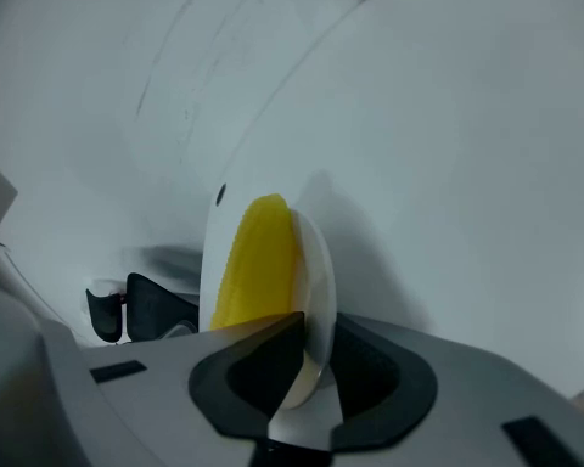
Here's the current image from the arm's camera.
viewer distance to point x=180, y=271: 102.6 centimetres
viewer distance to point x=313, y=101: 22.9 centimetres
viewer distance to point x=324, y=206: 14.7 centimetres
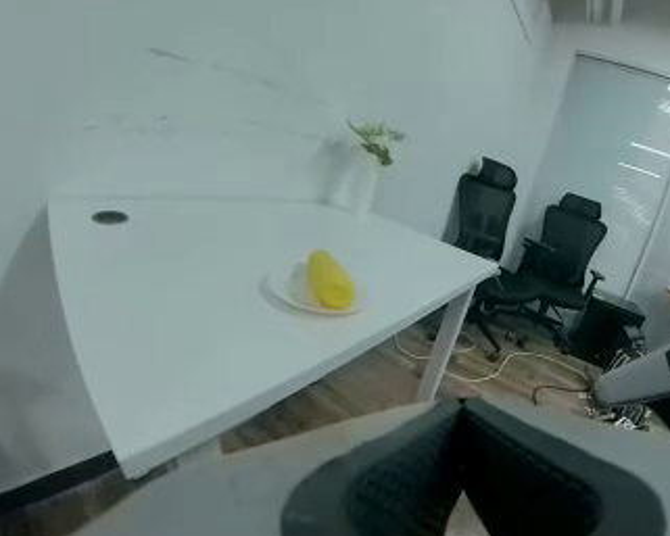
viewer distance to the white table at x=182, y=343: 33.4 centimetres
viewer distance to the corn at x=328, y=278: 44.6 centimetres
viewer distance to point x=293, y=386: 31.7 centimetres
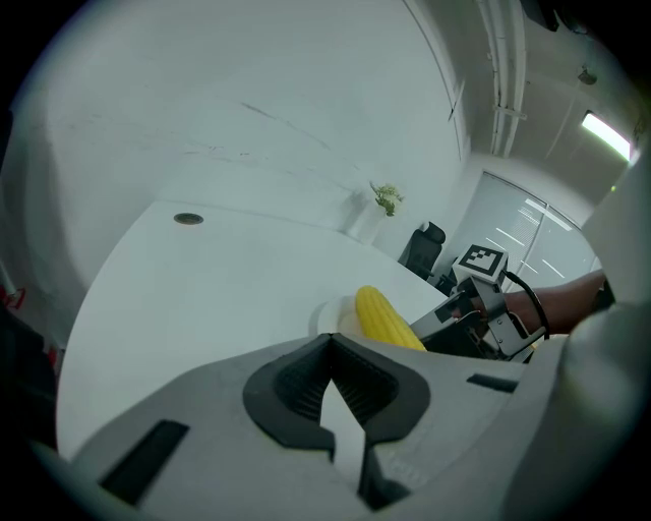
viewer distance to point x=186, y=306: 12.7 centimetres
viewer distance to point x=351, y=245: 64.7 centimetres
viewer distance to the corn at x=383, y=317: 18.1 centimetres
